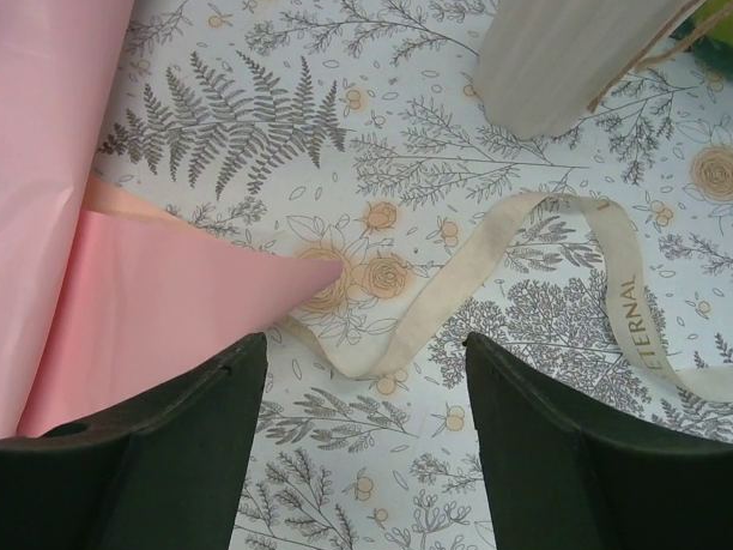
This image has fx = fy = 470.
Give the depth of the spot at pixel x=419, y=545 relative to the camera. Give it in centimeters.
27.6 cm
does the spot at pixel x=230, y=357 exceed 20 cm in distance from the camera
no
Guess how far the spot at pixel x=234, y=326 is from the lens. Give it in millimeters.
232 mm
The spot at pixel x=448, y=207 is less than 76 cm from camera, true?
yes
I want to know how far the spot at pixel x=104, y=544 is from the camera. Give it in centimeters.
6.3 cm
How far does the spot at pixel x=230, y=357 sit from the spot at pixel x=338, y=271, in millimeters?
110 mm
